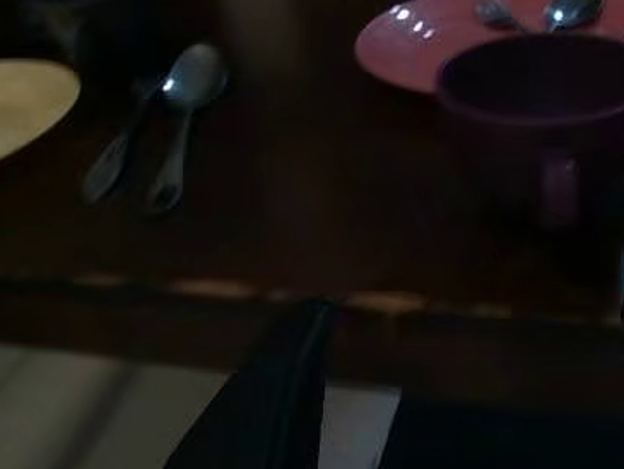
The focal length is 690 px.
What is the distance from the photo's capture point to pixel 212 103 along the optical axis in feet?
1.470

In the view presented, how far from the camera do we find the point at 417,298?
26.0cm

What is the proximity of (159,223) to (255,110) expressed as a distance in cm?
11.8

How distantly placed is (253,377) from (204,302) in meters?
0.214

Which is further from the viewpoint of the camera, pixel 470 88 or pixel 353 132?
pixel 353 132

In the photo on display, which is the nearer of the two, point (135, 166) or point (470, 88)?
point (470, 88)

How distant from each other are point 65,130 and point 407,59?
215 millimetres

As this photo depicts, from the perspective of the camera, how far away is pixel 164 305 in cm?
30.2

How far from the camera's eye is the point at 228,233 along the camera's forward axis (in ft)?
1.052

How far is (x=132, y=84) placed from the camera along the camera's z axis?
1.602ft

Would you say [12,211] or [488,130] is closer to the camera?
[488,130]

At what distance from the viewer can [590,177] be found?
255 mm

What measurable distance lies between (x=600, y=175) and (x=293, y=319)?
0.650ft

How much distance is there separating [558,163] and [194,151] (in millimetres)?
215

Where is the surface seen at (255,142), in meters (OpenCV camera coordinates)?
(-0.030, -0.051, 0.390)

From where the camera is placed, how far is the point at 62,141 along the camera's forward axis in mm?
430

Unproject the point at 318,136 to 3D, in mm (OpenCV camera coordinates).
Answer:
(5, -54, 385)

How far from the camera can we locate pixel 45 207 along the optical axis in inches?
14.52

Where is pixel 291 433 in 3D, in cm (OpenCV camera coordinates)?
(-0.2, 2.2, 7.8)

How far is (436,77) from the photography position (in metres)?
0.288

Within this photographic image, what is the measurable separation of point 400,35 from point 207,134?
15.6 centimetres
